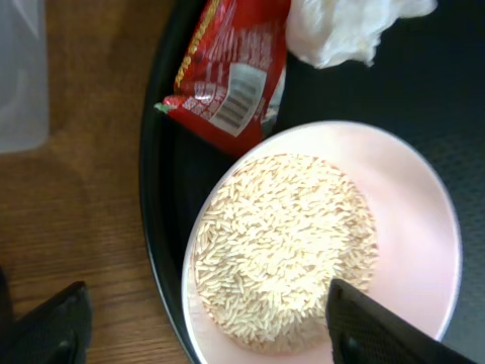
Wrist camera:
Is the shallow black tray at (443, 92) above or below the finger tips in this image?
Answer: Above
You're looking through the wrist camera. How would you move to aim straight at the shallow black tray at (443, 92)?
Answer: Right 138 millimeters, then up 35 millimeters
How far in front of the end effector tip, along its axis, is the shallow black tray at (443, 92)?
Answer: Approx. 126 millimeters
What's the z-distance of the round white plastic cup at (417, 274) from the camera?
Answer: Approx. 152 millimeters
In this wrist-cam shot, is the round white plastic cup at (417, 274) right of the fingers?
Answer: Yes
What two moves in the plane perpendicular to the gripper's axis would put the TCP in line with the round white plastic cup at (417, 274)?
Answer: Right 97 millimeters, then down 33 millimeters
